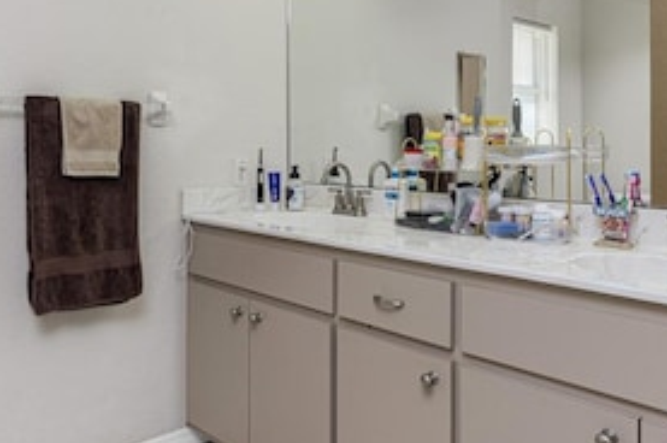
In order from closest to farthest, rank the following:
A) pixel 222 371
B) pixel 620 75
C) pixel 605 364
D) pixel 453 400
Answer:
pixel 605 364 < pixel 453 400 < pixel 620 75 < pixel 222 371

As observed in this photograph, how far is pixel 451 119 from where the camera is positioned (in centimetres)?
219

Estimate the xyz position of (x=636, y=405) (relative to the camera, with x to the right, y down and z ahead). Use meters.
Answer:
(0.58, 0.34, 1.32)

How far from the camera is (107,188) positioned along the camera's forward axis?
2079mm

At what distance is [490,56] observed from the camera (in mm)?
2172

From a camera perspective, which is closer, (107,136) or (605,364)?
(605,364)

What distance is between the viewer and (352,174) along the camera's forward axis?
2638 mm

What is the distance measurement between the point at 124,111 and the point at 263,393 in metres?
1.08

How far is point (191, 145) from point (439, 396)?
135cm

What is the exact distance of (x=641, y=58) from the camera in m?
1.89

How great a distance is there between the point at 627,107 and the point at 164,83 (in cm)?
161

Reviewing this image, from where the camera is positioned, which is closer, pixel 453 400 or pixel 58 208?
pixel 453 400

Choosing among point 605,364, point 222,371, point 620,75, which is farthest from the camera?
point 222,371

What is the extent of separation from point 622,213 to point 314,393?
1045mm

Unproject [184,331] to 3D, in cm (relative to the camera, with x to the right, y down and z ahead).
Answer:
(-62, 42, 248)

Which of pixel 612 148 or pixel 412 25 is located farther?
pixel 412 25

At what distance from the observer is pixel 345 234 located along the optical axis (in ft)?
6.44

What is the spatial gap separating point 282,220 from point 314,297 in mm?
544

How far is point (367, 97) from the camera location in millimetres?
2578

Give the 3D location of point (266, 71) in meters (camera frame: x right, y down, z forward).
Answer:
(-0.31, -0.68, 2.63)

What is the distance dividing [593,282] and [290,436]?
1.15 meters

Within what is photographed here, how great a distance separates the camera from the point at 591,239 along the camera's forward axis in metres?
1.93

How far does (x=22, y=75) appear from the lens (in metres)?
1.91
